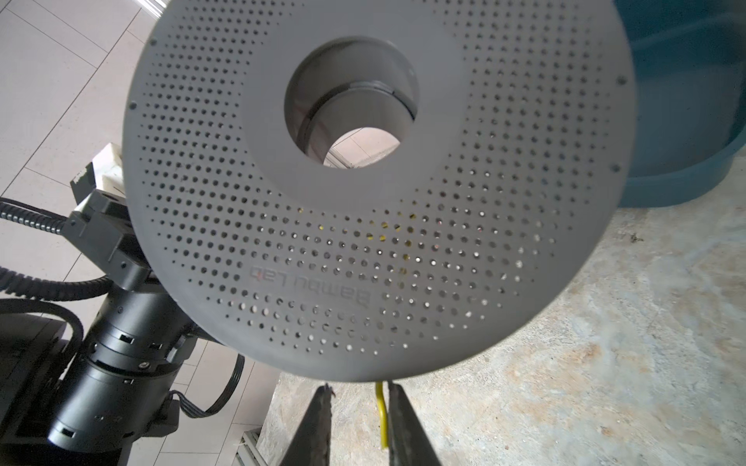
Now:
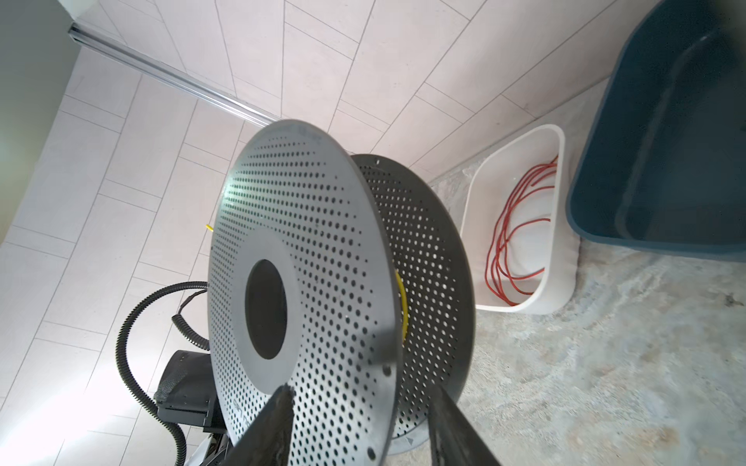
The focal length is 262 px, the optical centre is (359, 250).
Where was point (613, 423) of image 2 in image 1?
[548, 349]
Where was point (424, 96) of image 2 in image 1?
hidden
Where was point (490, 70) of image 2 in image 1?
hidden
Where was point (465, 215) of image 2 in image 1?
hidden
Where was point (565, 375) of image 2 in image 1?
hidden
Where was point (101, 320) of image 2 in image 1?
out of view
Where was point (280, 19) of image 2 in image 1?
out of view
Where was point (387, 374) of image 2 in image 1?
moved
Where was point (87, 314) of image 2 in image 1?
out of view
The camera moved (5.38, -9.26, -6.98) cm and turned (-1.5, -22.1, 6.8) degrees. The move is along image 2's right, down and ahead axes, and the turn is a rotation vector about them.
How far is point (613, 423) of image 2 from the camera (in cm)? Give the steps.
Match in image 1: (548, 349)
Lens distortion: small, but non-square pixels can throw off triangulation
Depth ≈ 25.0 cm
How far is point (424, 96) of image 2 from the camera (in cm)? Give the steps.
Match in image 1: hidden, so can't triangulate
Depth ≈ 52.0 cm
